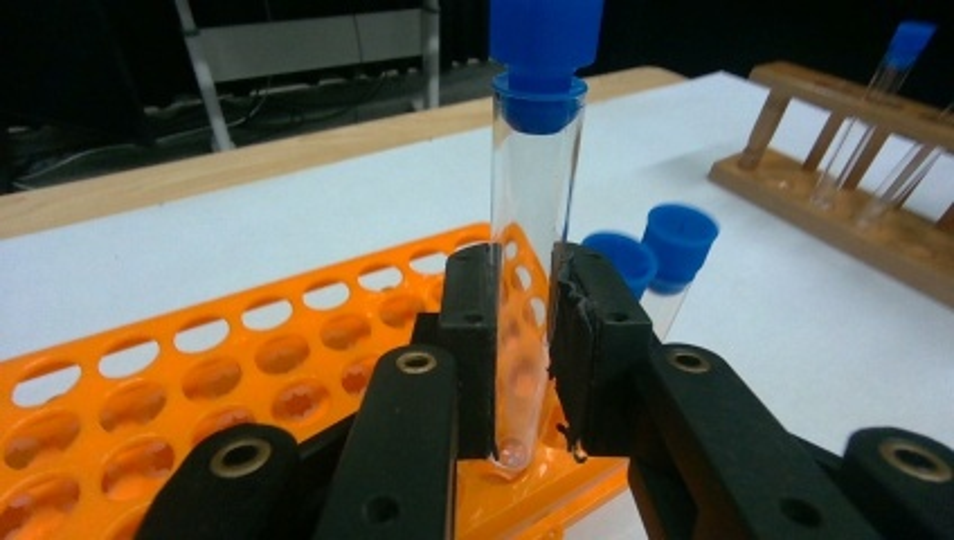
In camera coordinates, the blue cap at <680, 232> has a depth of 0.114m.
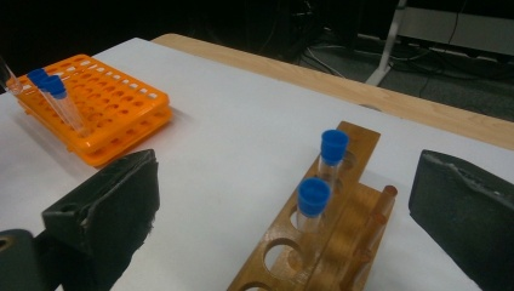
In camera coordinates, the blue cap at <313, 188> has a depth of 0.137m.
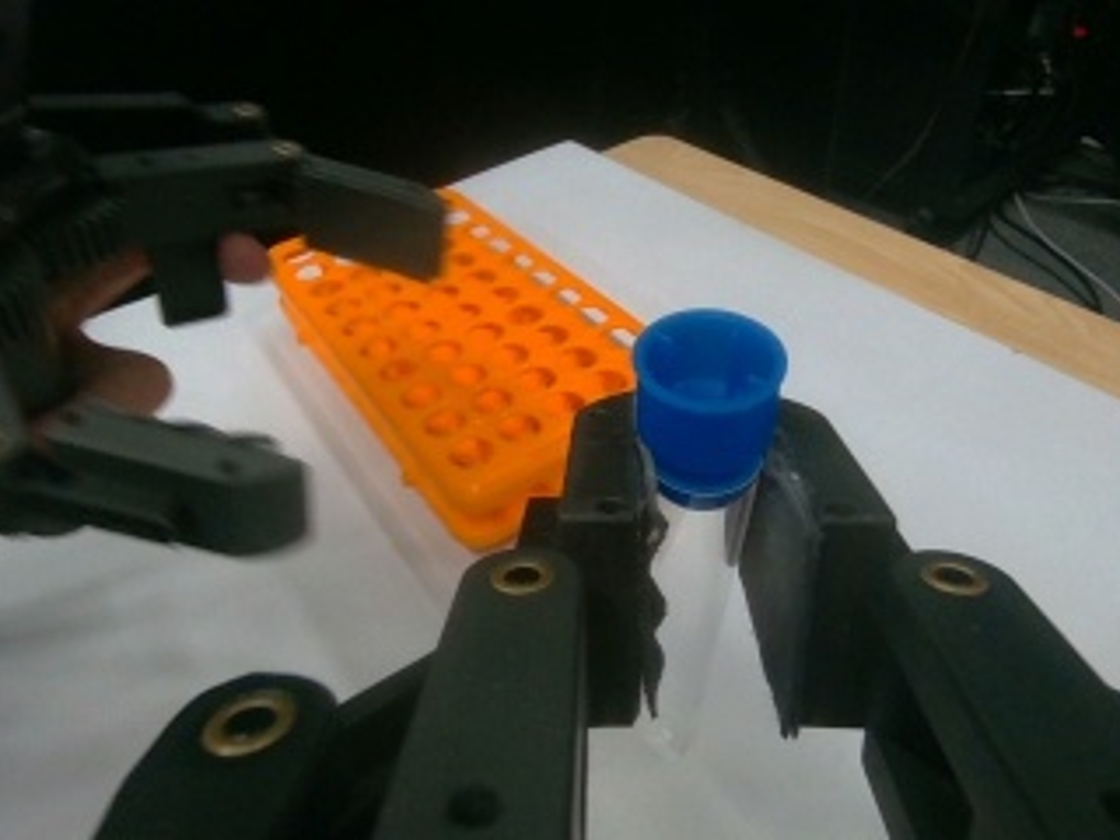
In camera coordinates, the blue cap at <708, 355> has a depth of 0.075m.
